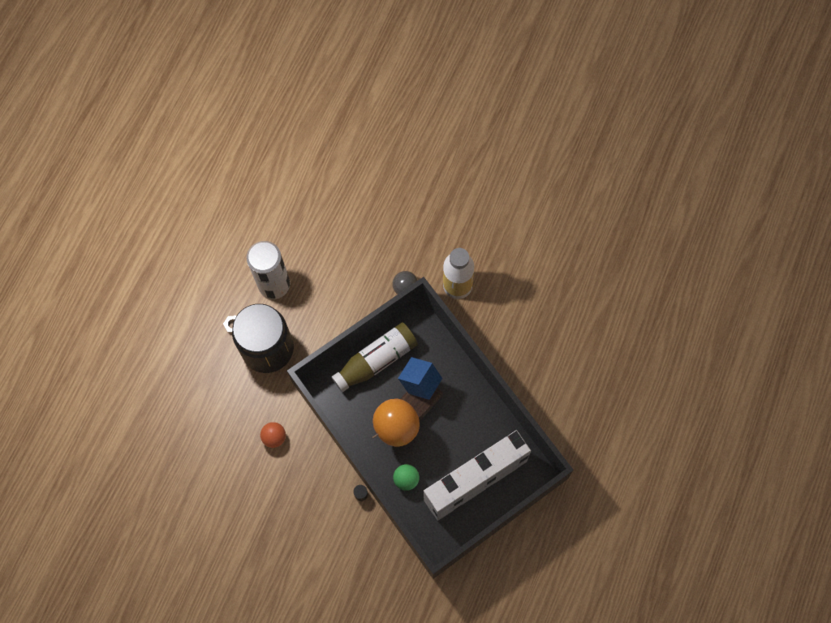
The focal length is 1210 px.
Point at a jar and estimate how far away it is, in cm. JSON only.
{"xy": [262, 338], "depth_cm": 183.2}
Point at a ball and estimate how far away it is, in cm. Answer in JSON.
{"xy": [403, 281], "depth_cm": 193.2}
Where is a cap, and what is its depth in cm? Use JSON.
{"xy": [360, 492], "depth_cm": 184.5}
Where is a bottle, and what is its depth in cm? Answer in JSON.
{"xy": [458, 274], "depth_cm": 187.0}
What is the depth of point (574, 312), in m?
1.96
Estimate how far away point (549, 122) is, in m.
2.06
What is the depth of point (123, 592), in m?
1.83
